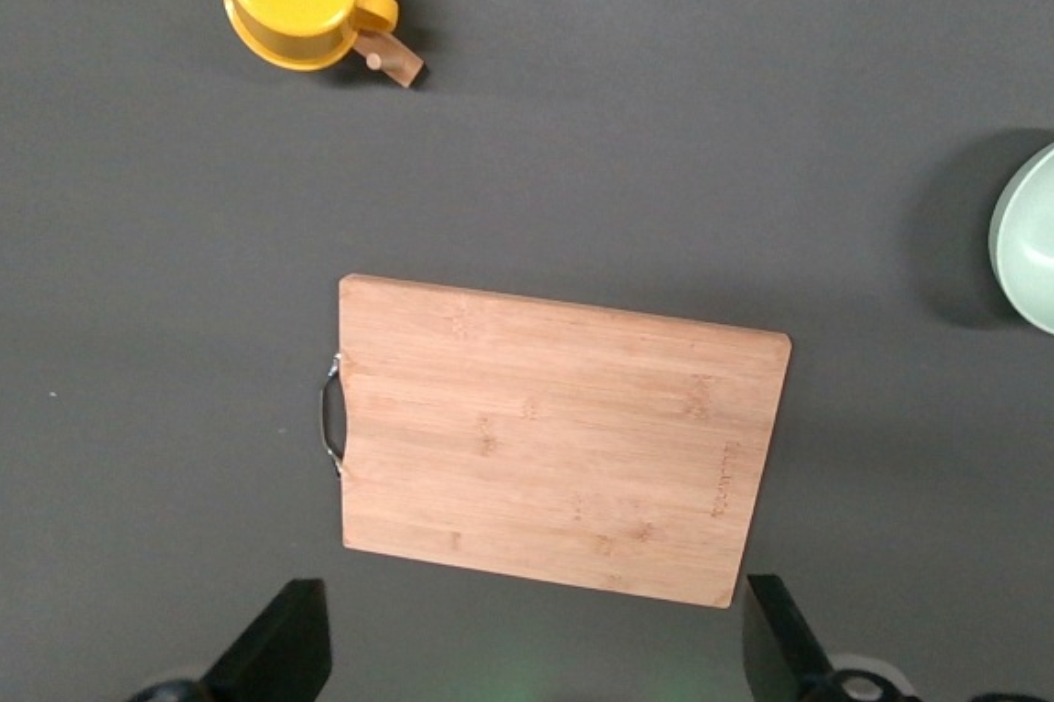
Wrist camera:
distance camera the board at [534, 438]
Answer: 21.6 inches
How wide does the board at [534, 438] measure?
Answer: 12.8 inches
